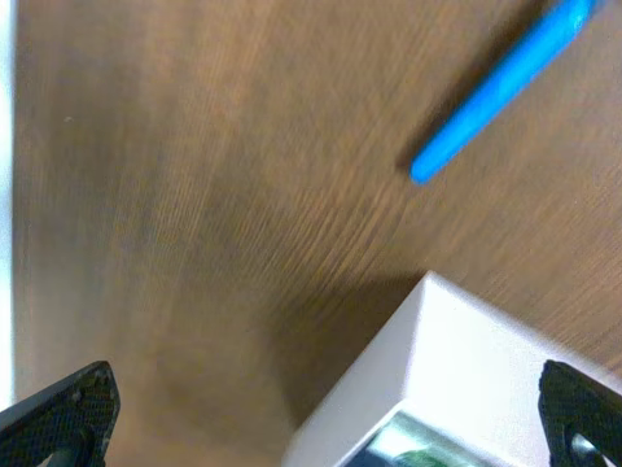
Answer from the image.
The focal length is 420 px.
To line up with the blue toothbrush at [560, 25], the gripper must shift right.
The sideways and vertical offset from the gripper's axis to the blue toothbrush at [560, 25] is 8.7 centimeters to the right and 7.7 centimeters up.
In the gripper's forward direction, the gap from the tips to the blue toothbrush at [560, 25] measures 9.8 centimeters.
